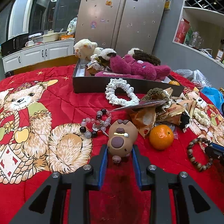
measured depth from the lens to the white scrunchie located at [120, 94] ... 232 mm.
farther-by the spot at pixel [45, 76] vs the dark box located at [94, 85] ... 56 mm.
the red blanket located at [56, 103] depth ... 190 mm.
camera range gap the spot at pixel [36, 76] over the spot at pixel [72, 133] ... 122 mm.
